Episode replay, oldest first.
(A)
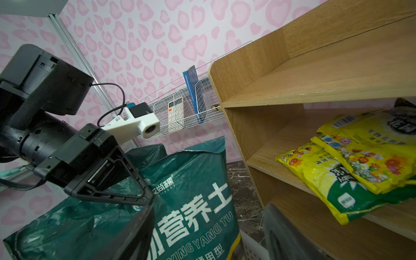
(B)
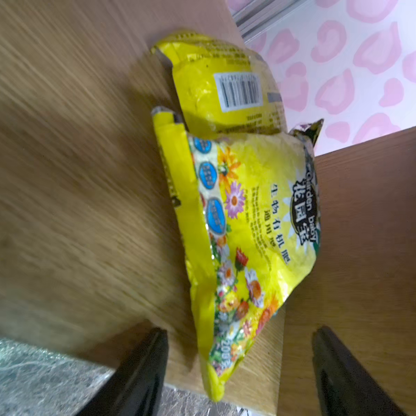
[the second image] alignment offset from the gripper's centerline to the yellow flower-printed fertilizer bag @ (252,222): right: 0.01 m / up: 0.03 m
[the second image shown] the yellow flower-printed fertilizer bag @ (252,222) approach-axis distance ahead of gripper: 0.04 m
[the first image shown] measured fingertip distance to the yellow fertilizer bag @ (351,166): 0.21 m
